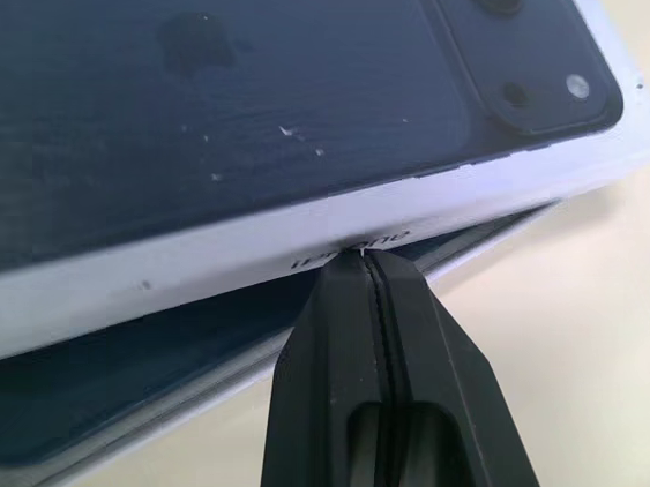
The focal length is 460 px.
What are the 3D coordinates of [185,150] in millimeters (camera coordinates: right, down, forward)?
(-25, -17, 82)

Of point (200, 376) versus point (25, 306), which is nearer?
point (25, 306)

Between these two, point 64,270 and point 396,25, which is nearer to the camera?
point 64,270

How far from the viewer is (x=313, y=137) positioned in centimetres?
8.9

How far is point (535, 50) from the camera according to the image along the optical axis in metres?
0.115

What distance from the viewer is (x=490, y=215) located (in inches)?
4.27

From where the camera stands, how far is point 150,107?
82 mm

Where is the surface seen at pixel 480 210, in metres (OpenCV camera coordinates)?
(0.036, -0.008, 0.104)

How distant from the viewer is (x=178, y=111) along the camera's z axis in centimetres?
8.3

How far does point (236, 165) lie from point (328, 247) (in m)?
0.024

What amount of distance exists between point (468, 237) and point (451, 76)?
0.045 m

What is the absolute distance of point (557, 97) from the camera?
0.371 ft

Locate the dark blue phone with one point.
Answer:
(107, 377)

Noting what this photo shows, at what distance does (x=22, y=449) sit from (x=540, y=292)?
0.487ft

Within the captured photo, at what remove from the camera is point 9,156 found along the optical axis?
0.074 metres

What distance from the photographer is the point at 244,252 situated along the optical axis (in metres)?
0.083

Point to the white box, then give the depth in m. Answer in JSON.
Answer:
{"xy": [132, 448], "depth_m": 0.102}

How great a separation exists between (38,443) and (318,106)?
0.294ft
